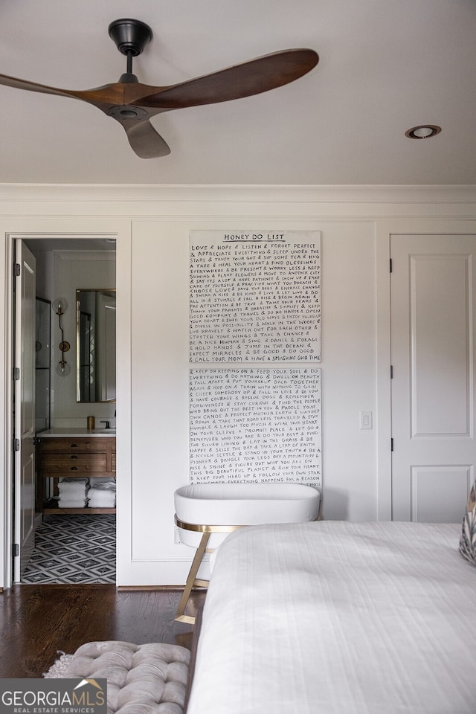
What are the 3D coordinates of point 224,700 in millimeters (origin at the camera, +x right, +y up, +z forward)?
(-25, -656, 1019)

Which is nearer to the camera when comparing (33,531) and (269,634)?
(269,634)

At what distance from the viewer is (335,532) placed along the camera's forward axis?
6.35ft

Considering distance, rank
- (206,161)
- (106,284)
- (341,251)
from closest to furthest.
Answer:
(206,161) → (341,251) → (106,284)

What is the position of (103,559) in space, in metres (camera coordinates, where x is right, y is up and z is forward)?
(-0.98, -1.47, 3.87)

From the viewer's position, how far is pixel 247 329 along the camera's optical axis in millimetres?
3389

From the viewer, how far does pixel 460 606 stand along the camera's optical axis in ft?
4.39

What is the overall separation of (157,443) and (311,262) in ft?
4.97

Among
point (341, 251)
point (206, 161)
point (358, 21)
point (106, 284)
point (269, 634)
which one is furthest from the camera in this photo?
point (106, 284)

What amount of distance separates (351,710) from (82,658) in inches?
48.9

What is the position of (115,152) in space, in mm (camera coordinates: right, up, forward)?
(-639, 1065, 2781)

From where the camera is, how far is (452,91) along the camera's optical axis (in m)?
2.15

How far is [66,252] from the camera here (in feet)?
16.9

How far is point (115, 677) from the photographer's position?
1.69m

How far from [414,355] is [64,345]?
3.33 metres

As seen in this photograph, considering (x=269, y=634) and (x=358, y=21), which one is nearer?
(x=269, y=634)

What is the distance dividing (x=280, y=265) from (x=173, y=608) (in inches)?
84.7

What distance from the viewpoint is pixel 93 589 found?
3.33 m

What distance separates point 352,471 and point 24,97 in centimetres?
269

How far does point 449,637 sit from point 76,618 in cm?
235

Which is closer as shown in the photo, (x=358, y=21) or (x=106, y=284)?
(x=358, y=21)

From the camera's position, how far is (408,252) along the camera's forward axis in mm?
3426

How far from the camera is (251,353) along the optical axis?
11.1 ft
